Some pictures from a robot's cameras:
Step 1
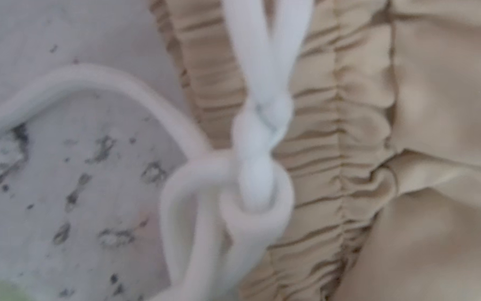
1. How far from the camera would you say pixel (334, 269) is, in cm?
10.5 cm
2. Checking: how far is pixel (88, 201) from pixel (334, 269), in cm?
7.1 cm
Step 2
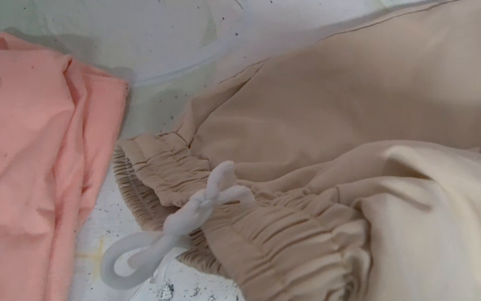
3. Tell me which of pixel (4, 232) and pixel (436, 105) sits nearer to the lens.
pixel (4, 232)
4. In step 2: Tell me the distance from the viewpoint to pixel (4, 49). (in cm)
33.0 cm
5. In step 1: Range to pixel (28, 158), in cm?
10.5 cm
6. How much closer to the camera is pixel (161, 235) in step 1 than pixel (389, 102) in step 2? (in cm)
24.4 cm
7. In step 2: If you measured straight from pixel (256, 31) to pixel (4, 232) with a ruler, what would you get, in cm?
25.2 cm
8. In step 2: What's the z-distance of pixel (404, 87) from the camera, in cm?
35.2 cm
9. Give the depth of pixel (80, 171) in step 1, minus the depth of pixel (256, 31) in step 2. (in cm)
-25.5 cm
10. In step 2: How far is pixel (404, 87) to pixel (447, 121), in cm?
5.8 cm
